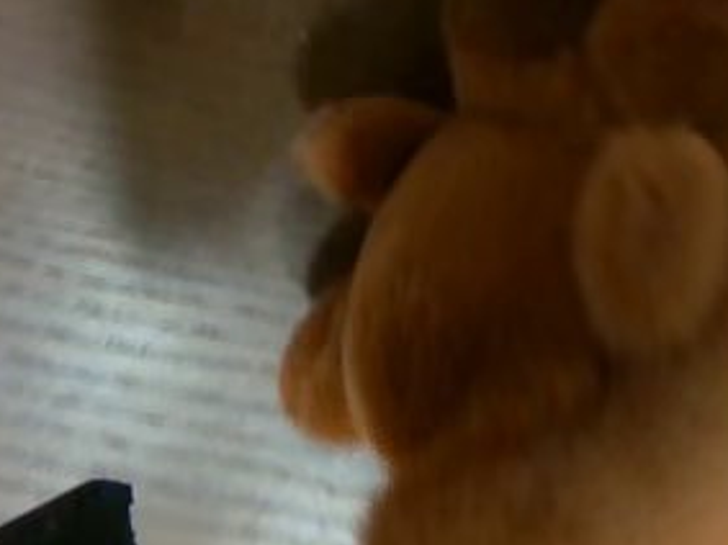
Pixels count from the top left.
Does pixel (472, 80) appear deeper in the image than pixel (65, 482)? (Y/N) N.
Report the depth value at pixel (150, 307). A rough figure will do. Around 172 millimetres.
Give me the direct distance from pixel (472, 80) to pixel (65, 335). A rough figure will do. Around 97 millimetres.
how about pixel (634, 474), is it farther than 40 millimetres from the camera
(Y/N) Y.
